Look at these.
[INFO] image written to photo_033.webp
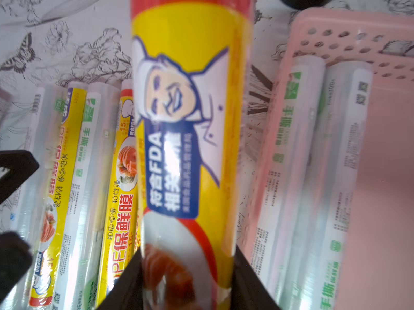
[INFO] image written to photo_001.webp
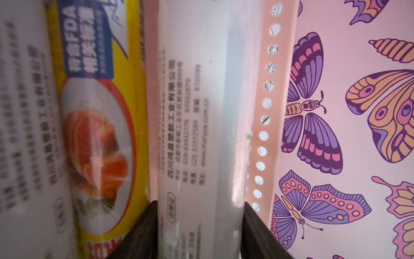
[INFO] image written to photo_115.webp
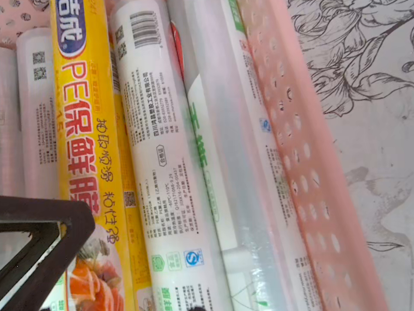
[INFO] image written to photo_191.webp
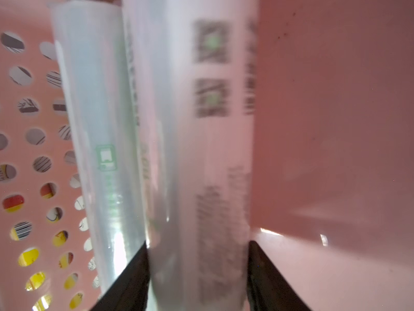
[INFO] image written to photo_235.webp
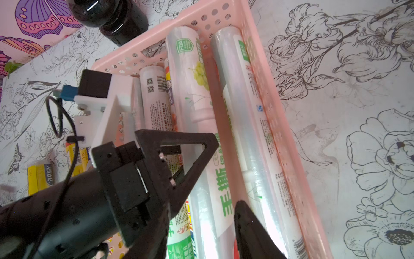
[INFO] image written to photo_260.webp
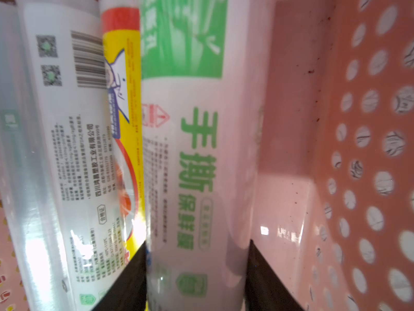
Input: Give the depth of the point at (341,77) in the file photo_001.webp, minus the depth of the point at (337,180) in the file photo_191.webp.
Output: 22.9 cm.
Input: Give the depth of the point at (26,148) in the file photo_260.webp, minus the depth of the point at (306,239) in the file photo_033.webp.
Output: -8.8 cm.
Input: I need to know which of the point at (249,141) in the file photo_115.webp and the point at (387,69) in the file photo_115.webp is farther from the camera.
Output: The point at (387,69) in the file photo_115.webp.
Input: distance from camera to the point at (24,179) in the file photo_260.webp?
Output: Roughly 11.5 cm.
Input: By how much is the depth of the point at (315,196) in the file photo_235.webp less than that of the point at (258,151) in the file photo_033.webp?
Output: 6.7 cm.
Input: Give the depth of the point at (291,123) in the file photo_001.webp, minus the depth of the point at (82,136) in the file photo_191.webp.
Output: 30.6 cm.
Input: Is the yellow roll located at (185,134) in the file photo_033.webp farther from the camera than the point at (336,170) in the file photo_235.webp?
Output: Nope.
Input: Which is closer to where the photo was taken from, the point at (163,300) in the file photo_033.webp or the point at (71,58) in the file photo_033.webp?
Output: The point at (163,300) in the file photo_033.webp.
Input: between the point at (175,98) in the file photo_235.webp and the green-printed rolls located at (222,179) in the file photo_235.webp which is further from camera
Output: The point at (175,98) in the file photo_235.webp.
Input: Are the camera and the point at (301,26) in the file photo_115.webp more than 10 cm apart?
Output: Yep.
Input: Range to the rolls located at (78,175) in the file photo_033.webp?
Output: Roughly 21.2 cm.
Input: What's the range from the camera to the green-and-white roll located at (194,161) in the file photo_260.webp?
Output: Roughly 5.5 cm.
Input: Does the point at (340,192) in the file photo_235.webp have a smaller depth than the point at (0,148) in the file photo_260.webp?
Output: Nope.
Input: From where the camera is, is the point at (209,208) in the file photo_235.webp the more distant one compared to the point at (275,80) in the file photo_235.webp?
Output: Nope.
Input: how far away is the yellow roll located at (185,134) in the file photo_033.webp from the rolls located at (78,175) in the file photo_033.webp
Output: Roughly 23.2 cm.
